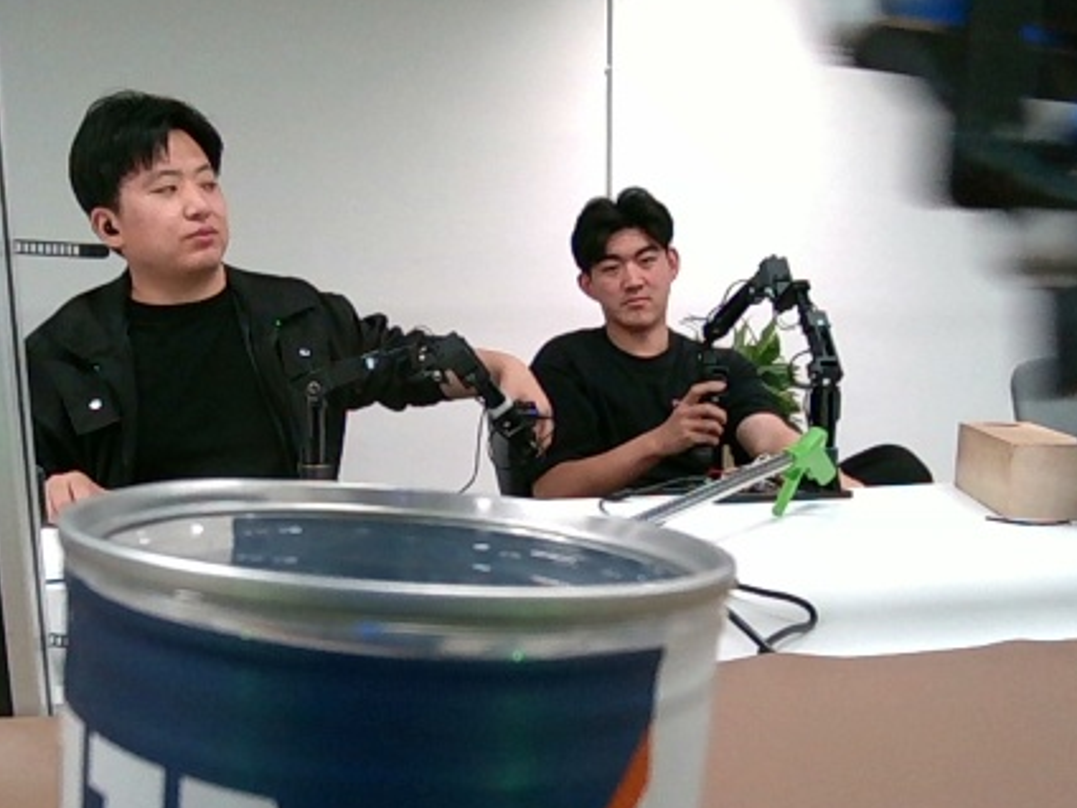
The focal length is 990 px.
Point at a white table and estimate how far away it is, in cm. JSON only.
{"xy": [951, 565], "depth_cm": 94.5}
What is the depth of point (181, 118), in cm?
140.3
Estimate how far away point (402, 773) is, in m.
0.085
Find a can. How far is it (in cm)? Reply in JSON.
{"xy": [394, 781], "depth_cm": 8.5}
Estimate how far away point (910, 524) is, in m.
1.127
